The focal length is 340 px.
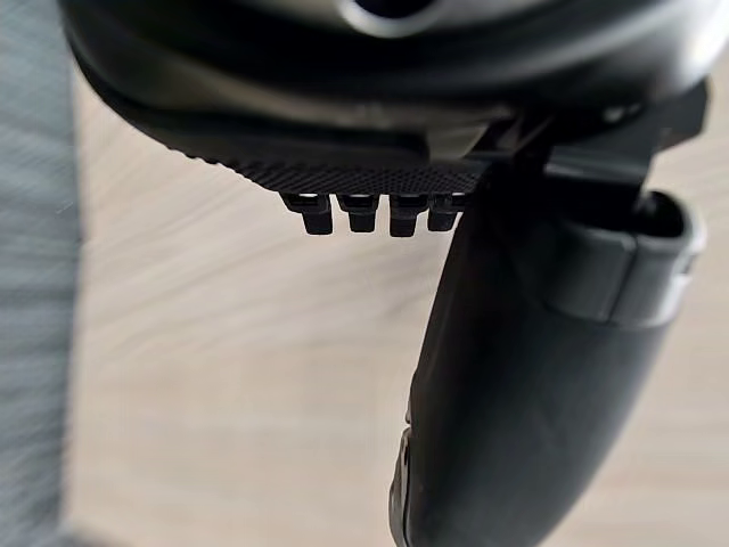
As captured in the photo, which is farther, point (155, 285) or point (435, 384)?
point (155, 285)

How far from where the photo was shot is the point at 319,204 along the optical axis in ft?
0.62

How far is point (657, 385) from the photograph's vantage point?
237 mm

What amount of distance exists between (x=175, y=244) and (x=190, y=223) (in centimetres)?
4.0

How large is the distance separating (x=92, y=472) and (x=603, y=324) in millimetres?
724

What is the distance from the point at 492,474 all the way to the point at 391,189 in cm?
6.4

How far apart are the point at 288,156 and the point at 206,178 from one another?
16.94 inches

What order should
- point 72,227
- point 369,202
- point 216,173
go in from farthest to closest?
point 72,227, point 216,173, point 369,202

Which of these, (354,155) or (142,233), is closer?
(354,155)

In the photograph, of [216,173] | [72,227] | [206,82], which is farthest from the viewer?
[72,227]

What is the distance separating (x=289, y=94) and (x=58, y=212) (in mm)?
731

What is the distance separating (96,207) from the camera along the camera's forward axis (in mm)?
540

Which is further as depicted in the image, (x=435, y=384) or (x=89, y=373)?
(x=89, y=373)

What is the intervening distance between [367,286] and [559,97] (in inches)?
11.59

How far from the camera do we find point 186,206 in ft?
1.46

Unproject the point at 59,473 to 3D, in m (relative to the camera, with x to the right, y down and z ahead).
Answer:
(-0.474, 0.272, 0.492)

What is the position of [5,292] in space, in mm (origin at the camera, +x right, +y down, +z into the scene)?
(-544, 4, 481)

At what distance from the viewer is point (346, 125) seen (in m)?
0.05

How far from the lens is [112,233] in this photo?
20.53 inches

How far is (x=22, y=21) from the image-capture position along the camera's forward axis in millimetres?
545

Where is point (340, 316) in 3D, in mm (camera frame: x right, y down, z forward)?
(-41, 27, 348)

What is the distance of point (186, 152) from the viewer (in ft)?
0.19

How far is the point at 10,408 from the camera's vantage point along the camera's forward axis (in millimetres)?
462
